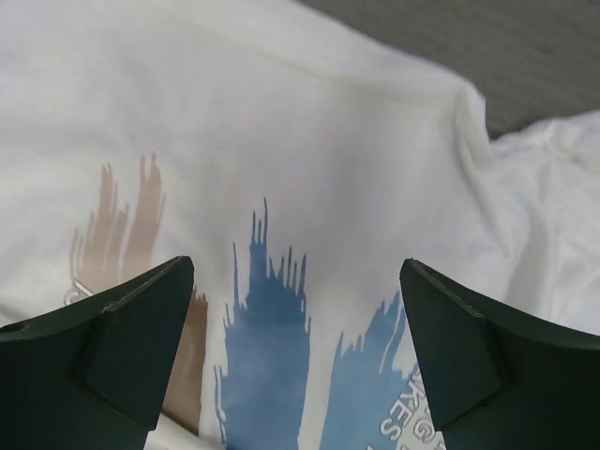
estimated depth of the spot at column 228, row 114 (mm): 181
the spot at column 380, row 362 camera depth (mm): 189
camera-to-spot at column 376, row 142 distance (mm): 186
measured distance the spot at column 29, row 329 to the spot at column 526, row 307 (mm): 211
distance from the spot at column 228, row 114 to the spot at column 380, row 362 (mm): 147
